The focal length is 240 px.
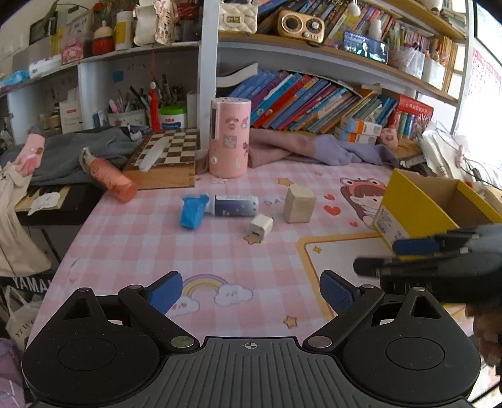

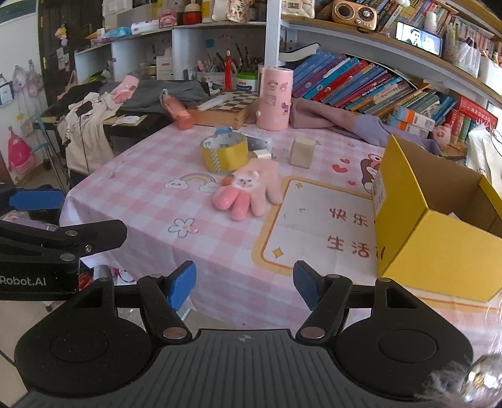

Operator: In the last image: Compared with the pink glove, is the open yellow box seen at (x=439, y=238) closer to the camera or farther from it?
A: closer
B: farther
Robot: A
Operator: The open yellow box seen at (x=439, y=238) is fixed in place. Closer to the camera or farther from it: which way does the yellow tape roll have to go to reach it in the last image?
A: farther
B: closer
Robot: B
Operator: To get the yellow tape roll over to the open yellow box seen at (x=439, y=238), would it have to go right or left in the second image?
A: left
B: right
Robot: B
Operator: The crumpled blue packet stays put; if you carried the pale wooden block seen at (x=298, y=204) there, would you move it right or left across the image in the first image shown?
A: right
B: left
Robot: B
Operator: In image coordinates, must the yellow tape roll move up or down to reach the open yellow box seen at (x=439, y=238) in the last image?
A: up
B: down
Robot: B
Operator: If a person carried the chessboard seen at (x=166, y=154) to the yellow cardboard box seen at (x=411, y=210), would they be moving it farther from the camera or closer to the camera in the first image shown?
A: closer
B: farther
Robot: A
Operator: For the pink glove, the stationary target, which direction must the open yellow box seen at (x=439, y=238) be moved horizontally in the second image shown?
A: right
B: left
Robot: B
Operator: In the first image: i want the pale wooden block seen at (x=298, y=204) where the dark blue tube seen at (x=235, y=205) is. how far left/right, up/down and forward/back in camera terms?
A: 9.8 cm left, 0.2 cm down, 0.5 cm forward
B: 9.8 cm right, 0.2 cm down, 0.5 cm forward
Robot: A
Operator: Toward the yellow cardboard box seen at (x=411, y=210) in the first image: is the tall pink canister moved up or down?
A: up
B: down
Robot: B
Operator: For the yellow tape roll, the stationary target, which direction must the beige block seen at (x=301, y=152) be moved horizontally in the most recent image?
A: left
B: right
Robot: A
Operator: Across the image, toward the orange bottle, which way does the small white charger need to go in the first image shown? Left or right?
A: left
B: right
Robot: A
